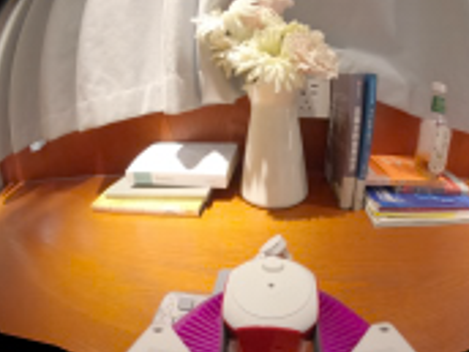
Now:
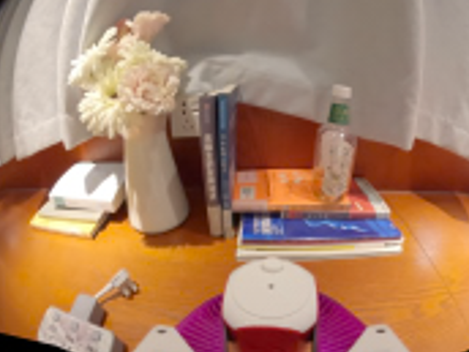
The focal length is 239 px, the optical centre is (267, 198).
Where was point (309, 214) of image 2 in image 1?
[418, 188]
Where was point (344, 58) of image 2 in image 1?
[429, 62]
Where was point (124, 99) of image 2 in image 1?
[293, 58]
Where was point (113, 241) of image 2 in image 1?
[227, 218]
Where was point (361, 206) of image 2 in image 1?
[450, 184]
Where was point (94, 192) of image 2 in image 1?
[196, 167]
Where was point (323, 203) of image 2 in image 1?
[427, 179]
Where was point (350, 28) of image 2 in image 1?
[431, 38]
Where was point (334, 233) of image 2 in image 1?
[438, 203]
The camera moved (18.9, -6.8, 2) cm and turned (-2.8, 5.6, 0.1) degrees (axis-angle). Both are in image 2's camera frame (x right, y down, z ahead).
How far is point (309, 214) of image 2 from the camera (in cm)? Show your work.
In image 1: (418, 188)
Lens distortion: too large to triangulate
Depth by eye ≈ 41.9 cm
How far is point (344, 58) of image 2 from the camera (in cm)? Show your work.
In image 1: (429, 62)
Lens distortion: too large to triangulate
Depth by eye ≈ 38.0 cm
